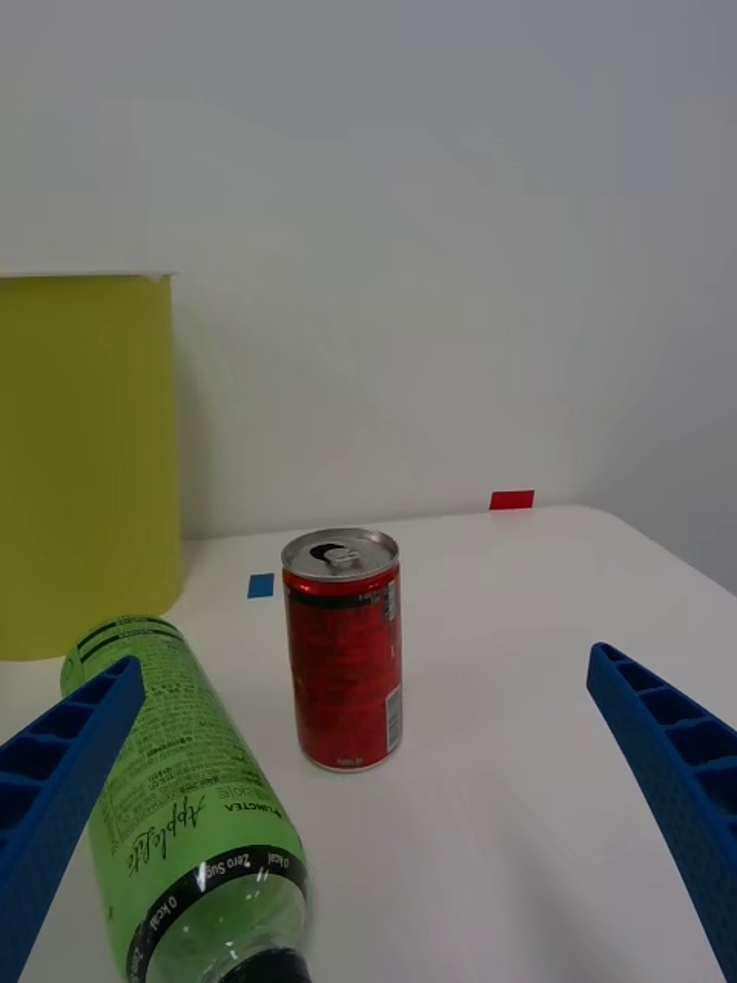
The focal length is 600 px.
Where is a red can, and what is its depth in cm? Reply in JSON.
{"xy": [344, 625], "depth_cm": 25.0}
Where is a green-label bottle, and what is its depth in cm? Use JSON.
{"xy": [191, 854], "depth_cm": 17.4}
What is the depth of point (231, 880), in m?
0.172
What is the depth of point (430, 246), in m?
0.496
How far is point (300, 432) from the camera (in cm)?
53.7
